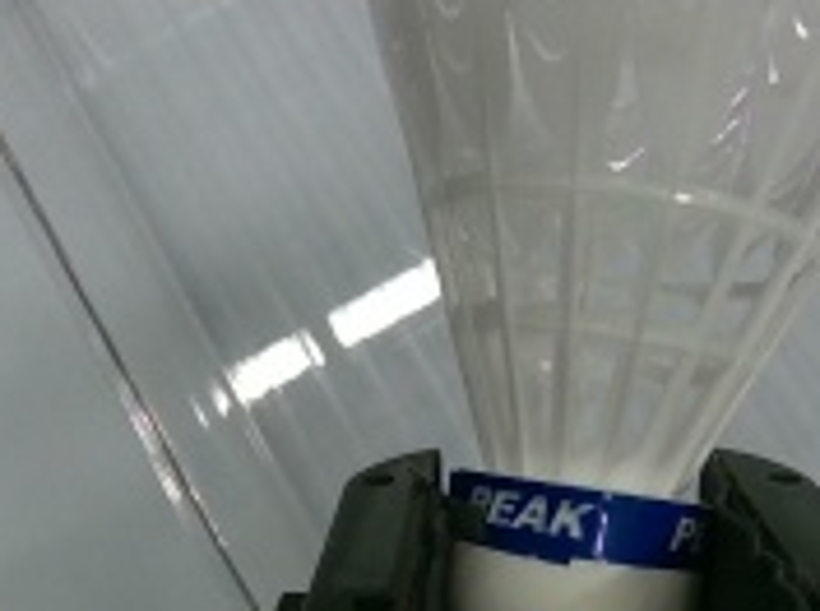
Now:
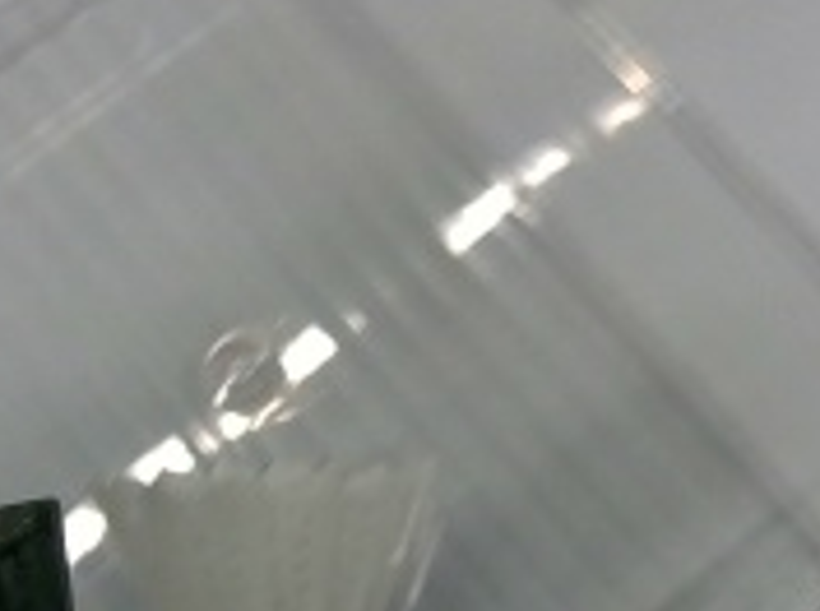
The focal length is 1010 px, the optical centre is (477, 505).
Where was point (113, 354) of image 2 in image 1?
[372, 144]
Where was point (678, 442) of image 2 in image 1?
out of view
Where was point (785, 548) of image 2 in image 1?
out of view
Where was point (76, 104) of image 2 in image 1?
out of view
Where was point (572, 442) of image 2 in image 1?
out of view
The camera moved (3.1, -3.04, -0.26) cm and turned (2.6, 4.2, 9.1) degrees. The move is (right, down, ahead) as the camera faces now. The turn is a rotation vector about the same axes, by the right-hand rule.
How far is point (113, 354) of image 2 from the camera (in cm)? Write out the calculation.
Same point in image 1: (372, 144)
Lens distortion: small
Without the rotation = (372, 144) rotated by (-2.6, -4.2, -9.1) degrees = (247, 217)
Parallax in y = 217 - 354 = -137 px
Pixels from centre = 217 - 505 = -288 px
Depth = (focal length * move down - pixels from centre * move ahead) / parallax = (1010 * (-3.04) - (-288) * (-0.26)) / (-137) = (-3070.4 - 74.88) / (-137) = -3145.28 / (-137) = 23.0 cm
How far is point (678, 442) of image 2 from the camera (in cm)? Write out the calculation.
Same point in image 1: out of view, so can't triangulate
Depth by eye ~ 22.5 cm
